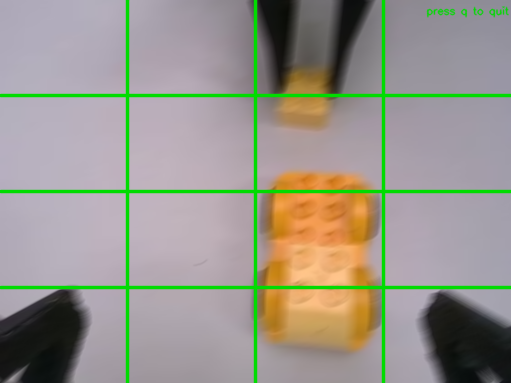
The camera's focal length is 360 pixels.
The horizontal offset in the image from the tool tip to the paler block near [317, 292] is 0.031 m to the right.
